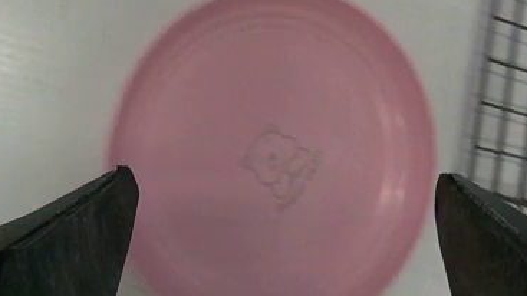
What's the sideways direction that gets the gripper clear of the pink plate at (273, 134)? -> Right.
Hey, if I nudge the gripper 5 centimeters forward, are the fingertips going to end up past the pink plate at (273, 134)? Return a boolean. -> False
